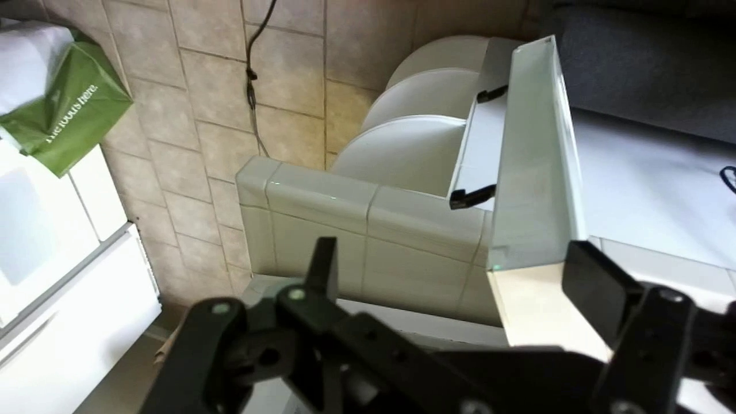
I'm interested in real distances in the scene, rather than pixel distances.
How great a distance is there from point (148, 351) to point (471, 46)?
2.631 metres

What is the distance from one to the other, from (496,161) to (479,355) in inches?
25.50

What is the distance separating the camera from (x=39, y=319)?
190.1 centimetres

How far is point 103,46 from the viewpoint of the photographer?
5.870ft

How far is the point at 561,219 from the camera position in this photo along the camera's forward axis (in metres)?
0.184

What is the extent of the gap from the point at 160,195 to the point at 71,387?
1.089 m

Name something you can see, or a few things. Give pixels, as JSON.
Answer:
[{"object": "latch hooks", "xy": [474, 197]}]

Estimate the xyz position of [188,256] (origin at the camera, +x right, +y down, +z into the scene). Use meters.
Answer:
(-1.082, 0.284, 2.503)

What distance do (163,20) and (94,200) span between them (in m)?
1.057

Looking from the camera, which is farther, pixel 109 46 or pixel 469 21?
pixel 109 46

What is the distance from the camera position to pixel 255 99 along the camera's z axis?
5.588ft

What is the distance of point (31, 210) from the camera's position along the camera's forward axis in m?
1.820

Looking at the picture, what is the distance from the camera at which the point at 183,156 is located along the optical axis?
2.026m

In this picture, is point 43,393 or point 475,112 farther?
point 43,393

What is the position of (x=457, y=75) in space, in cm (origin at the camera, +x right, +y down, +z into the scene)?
(20.9, -32.6, 102.7)

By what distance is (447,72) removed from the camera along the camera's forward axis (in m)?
1.037

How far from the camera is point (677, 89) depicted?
64.4 centimetres

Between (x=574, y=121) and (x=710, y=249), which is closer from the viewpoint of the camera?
(x=710, y=249)
